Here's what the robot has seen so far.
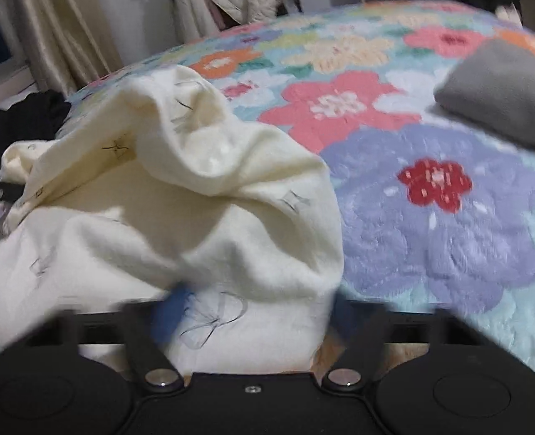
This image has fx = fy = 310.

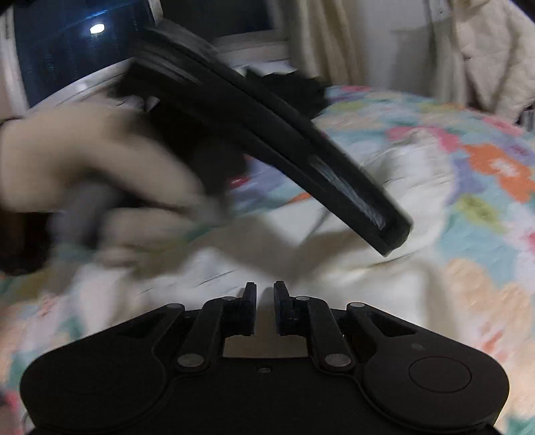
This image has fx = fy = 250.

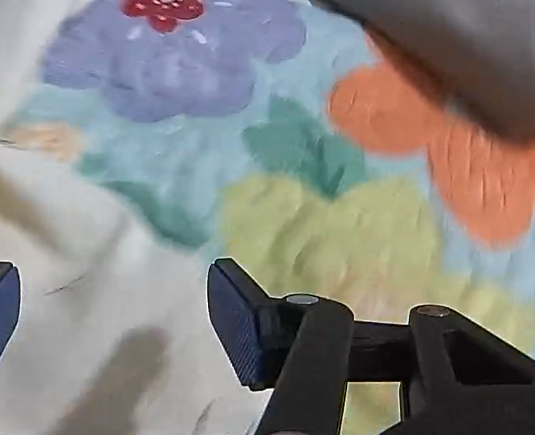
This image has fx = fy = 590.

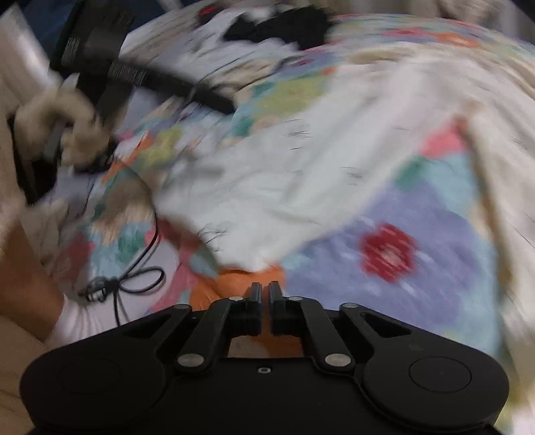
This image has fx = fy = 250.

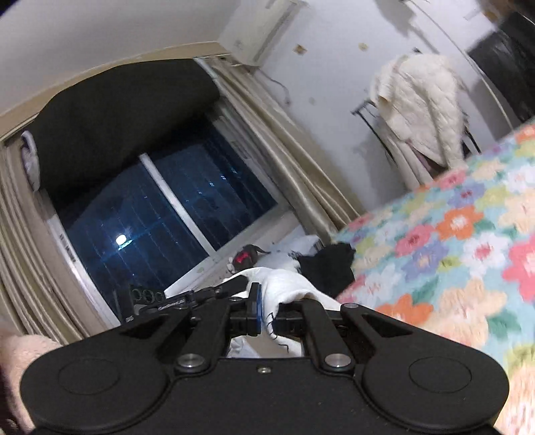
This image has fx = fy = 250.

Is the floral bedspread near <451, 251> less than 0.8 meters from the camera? yes
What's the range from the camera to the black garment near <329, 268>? Around 0.835 meters.
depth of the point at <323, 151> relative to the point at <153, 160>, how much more The gap is 0.362 meters.
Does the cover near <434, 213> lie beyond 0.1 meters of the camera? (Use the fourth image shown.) yes
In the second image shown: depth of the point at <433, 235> 0.188 meters or so.
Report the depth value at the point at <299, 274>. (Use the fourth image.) Somewhere near 0.200 meters.
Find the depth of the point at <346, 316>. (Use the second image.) Depth: 0.086 meters.
